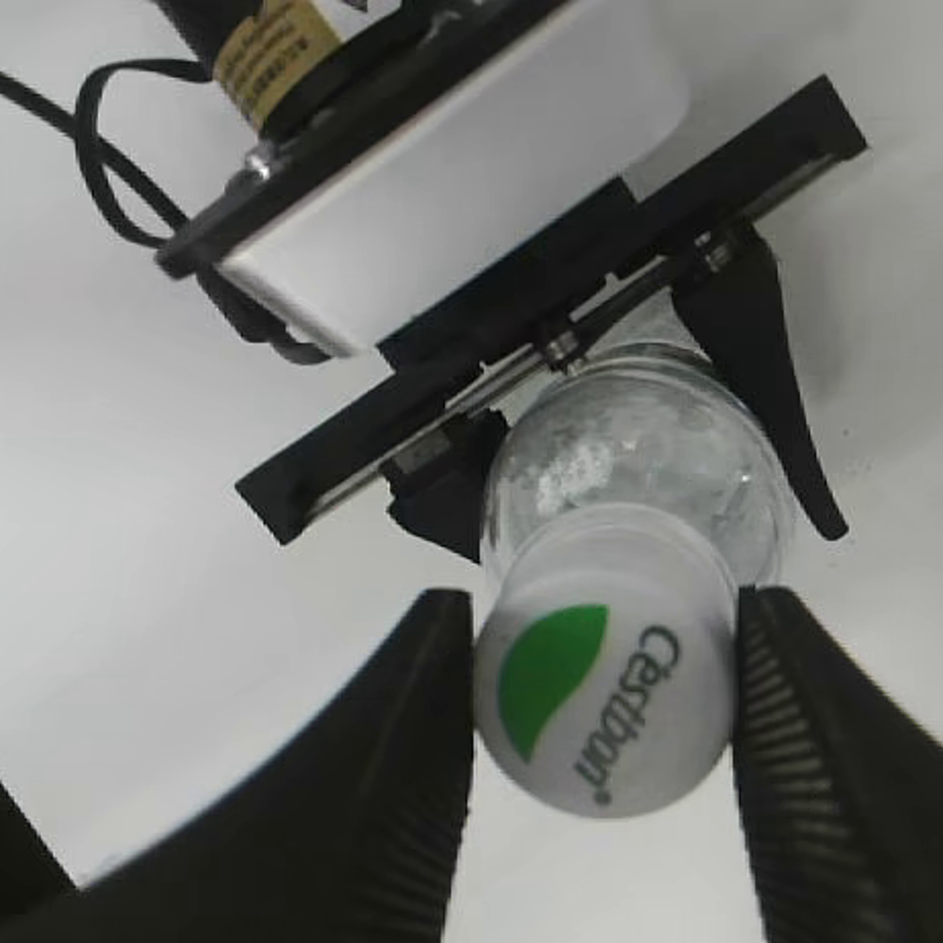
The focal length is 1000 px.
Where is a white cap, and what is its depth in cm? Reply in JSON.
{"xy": [605, 652], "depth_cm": 10.3}
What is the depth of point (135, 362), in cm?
30.2
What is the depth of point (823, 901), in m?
0.08
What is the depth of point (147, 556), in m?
0.31
